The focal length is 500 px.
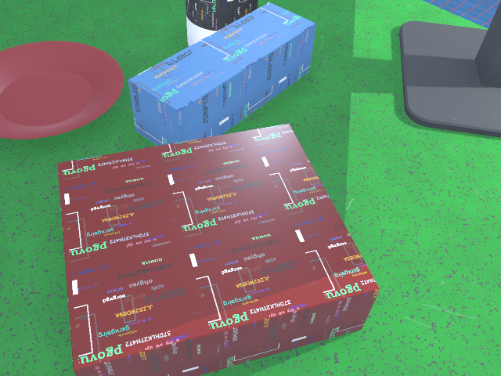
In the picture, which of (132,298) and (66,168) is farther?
(66,168)

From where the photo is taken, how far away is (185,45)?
0.636m

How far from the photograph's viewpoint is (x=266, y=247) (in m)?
0.357

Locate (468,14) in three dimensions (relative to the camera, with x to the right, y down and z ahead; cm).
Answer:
(109.6, -87.2, 250.4)

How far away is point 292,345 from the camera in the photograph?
36.3 cm

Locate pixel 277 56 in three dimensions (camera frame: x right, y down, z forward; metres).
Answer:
(0.029, -0.140, 0.530)

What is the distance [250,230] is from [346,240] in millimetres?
71

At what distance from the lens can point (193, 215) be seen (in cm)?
37.4

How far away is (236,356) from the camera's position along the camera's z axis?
34.7 centimetres

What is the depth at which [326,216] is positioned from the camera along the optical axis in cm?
37.9

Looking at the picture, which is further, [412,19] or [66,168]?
[412,19]

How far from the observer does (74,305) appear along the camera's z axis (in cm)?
31.9

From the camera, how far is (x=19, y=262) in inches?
16.10

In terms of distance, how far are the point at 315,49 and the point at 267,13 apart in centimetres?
10.1

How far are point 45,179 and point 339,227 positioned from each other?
28.1 centimetres

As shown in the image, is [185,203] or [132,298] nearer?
[132,298]

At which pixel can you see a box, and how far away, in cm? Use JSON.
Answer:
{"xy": [222, 77], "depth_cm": 48.3}

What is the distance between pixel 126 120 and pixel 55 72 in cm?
12.0
